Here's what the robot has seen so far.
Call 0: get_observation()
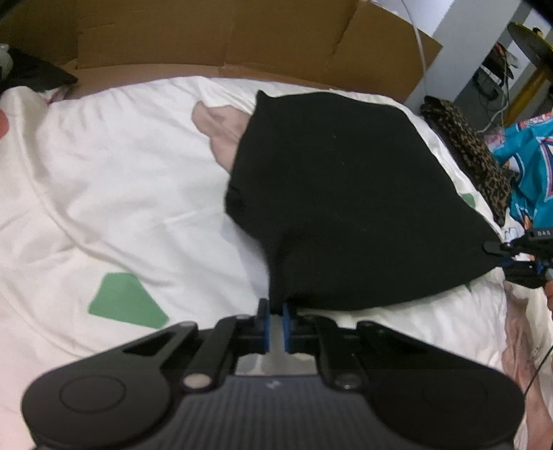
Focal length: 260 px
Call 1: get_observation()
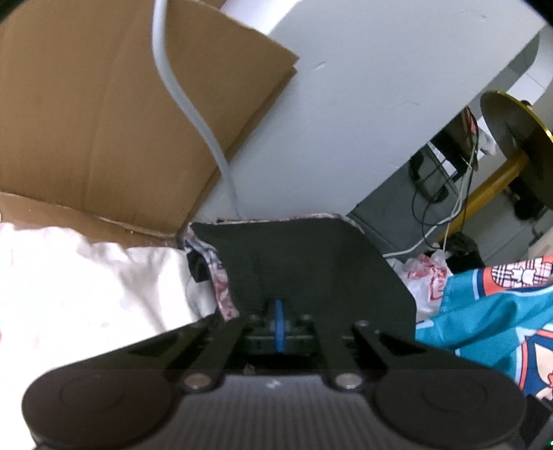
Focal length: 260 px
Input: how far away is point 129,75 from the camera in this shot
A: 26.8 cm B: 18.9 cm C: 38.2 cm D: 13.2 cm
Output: D
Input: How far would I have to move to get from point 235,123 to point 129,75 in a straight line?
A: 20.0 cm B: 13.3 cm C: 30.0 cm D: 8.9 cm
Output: D
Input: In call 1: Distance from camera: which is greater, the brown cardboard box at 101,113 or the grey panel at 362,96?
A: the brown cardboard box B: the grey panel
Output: B
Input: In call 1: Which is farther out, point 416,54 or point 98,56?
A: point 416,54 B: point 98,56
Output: A
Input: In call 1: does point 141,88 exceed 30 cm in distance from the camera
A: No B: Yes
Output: A
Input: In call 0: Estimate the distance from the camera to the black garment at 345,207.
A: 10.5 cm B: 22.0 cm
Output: B
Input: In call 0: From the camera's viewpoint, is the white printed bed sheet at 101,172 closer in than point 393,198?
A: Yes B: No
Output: A
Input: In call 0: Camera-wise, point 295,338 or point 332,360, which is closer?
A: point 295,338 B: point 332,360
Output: B
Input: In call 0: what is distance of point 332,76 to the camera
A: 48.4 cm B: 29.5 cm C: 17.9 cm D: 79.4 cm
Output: A
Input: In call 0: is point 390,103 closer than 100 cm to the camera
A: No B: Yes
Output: B
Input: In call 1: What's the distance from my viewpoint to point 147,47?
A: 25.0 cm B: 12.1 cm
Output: B
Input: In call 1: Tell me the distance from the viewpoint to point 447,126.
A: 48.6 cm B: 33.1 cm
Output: A
